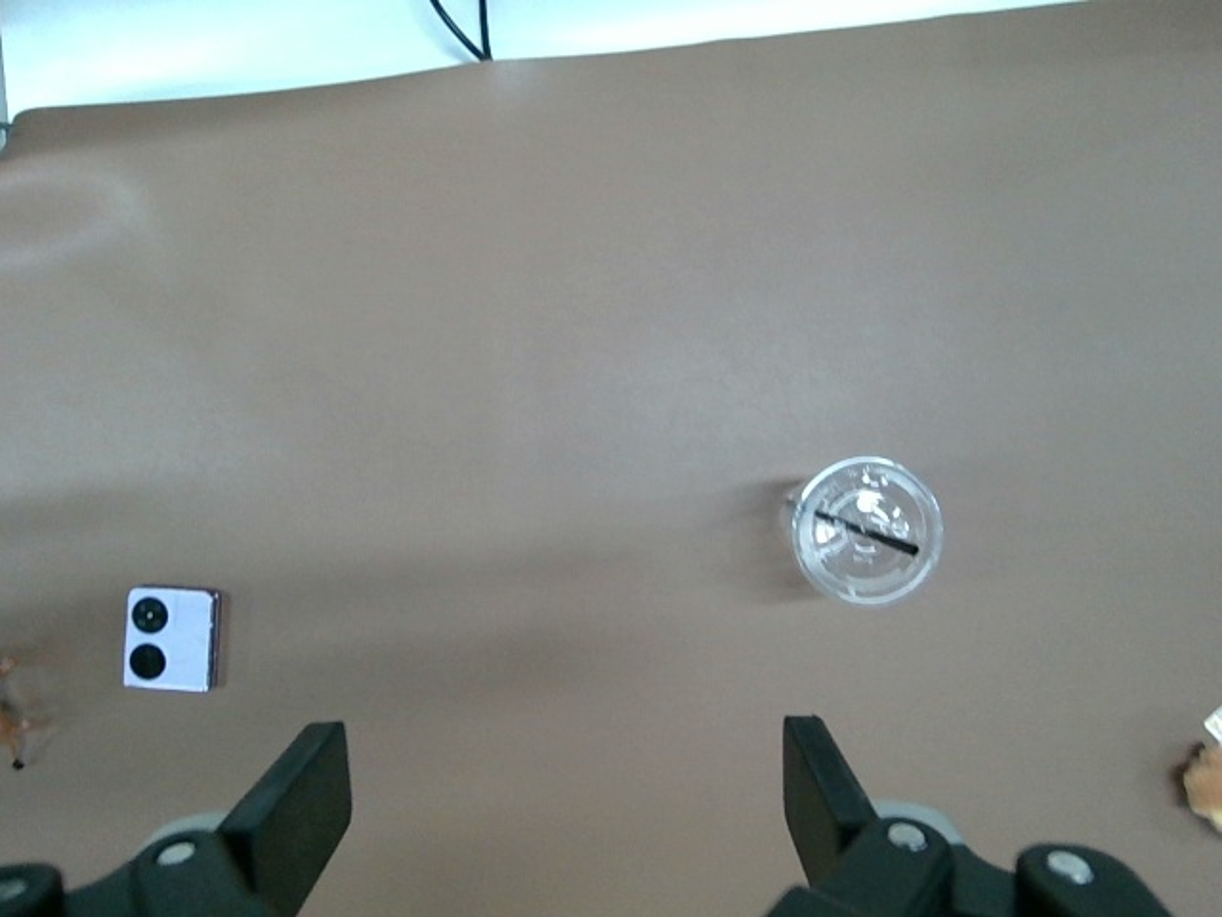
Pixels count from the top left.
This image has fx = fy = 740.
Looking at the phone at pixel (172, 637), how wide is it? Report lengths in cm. 7.9 cm
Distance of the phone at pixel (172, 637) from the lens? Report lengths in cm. 62.6 cm
